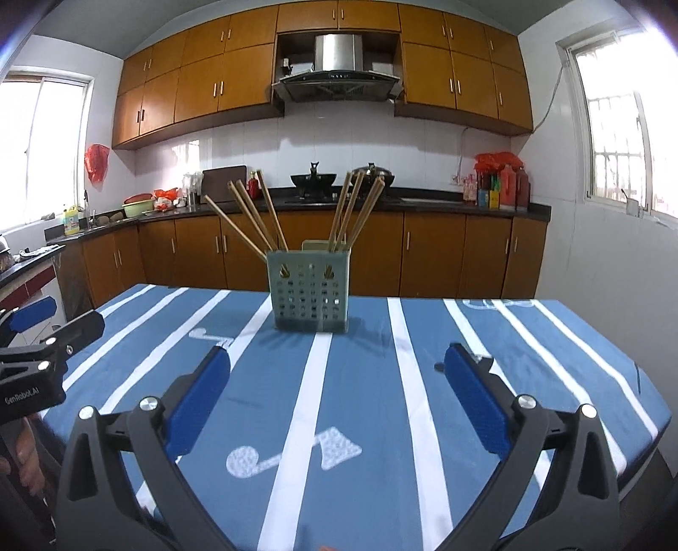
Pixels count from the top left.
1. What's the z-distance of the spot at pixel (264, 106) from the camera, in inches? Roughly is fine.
58
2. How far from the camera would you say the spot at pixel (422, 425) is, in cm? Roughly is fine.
25
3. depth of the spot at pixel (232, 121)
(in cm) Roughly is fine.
174
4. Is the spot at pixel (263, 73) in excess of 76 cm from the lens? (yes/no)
yes
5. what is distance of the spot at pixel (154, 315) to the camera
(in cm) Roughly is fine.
46
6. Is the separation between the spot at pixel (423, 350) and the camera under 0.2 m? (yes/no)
no
